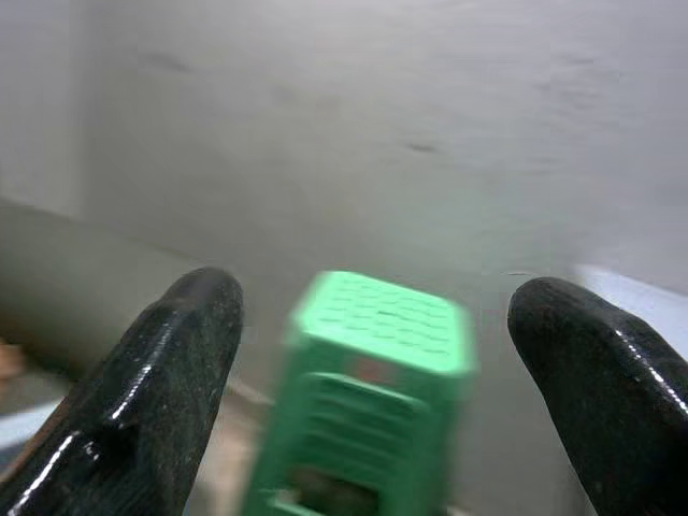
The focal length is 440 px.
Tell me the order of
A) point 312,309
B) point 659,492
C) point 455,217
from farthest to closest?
1. point 455,217
2. point 312,309
3. point 659,492

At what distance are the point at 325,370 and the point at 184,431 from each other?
1.802ft

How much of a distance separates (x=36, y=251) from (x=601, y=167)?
100.6cm

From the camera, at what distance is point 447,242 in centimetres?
83.2

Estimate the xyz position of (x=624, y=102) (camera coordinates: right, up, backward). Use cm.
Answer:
(47.0, 26.3, -74.0)

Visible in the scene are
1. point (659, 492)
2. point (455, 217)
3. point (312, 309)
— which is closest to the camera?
point (659, 492)

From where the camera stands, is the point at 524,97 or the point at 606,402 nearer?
the point at 606,402

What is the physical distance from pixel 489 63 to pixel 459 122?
0.359 ft

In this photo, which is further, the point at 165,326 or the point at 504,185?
the point at 504,185

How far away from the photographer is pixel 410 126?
2.684 feet

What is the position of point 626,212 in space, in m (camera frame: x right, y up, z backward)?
(0.481, 0.077, -0.751)

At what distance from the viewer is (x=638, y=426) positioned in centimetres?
6.4

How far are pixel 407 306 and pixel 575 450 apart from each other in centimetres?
65.5

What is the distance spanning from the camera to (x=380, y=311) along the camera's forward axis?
0.694m

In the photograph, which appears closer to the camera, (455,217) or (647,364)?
(647,364)

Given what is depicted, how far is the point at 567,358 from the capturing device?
0.265 ft

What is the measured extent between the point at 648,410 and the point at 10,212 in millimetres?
1025

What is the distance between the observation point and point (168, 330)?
0.068 meters

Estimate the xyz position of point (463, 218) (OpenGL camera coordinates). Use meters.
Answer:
(0.217, 0.071, -0.815)

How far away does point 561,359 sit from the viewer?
3.27 inches

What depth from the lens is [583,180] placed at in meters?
0.759

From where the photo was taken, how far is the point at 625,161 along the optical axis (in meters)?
0.745
